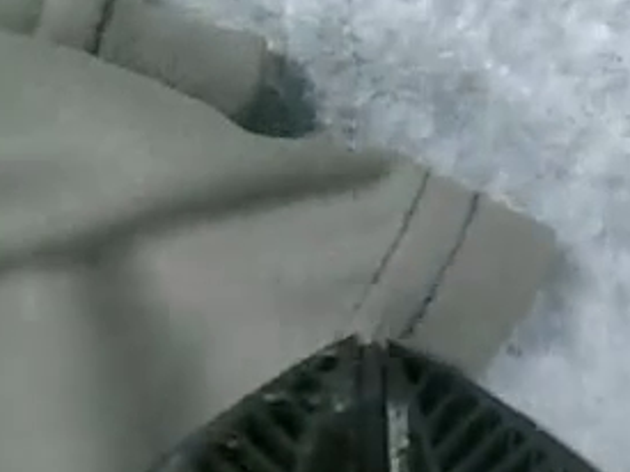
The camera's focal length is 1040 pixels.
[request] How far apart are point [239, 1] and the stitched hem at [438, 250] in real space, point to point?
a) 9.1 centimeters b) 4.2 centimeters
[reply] b) 4.2 centimeters
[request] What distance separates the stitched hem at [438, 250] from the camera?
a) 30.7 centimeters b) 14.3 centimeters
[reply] b) 14.3 centimeters
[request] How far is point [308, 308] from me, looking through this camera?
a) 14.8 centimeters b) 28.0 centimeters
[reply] a) 14.8 centimeters
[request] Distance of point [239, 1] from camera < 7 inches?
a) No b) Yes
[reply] b) Yes
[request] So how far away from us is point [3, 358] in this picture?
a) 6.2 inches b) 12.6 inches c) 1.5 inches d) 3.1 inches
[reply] a) 6.2 inches
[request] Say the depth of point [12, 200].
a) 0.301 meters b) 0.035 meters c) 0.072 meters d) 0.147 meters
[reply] d) 0.147 meters
